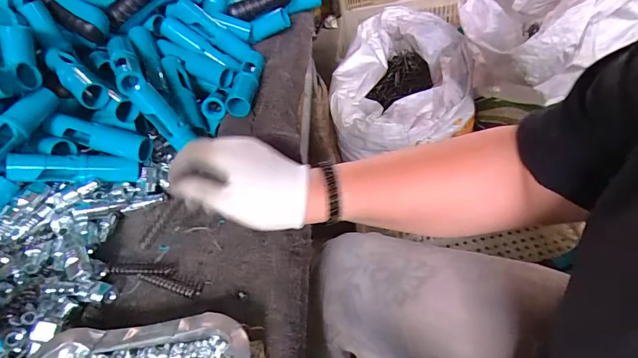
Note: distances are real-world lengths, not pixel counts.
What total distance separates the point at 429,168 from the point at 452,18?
1527 mm

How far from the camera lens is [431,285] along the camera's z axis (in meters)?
0.433

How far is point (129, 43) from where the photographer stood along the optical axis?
509 millimetres

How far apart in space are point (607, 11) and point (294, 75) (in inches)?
21.41

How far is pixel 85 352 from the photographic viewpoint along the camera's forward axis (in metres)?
0.315

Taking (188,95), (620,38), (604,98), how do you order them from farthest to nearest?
(620,38)
(188,95)
(604,98)

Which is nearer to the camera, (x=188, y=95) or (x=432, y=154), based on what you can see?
(x=432, y=154)

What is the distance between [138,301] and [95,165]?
166 mm

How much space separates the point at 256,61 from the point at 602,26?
2.129 feet

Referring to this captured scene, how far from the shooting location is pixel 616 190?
232 mm

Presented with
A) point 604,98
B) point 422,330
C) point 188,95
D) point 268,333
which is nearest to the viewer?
point 604,98

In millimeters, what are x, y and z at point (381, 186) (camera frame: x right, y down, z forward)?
(56, 7, 345)

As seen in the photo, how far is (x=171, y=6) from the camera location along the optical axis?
53.7cm

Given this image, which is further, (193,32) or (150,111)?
(193,32)

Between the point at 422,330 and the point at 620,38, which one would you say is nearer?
the point at 422,330

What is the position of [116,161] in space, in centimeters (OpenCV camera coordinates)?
(-23.2, -2.0, 44.3)

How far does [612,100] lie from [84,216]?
484mm

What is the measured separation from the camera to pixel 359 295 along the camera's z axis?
1.534 feet

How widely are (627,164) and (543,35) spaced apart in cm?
51.3

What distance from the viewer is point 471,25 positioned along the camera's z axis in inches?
30.89

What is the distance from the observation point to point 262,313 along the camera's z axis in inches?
12.83

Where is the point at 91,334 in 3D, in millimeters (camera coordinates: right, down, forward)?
(-188, 128, 319)

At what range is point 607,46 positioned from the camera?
0.760 meters
